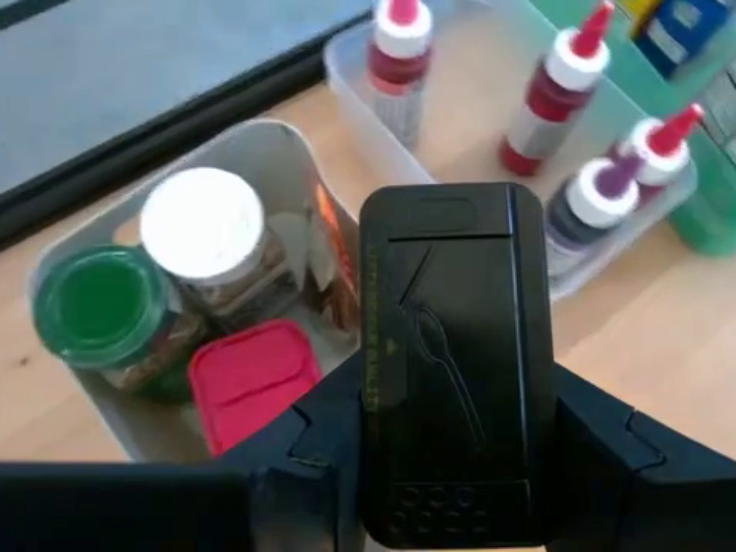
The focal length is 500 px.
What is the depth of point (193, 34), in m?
1.358
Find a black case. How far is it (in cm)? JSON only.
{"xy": [443, 353], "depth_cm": 7.7}
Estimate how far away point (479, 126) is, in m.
0.339
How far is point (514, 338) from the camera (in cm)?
7.7
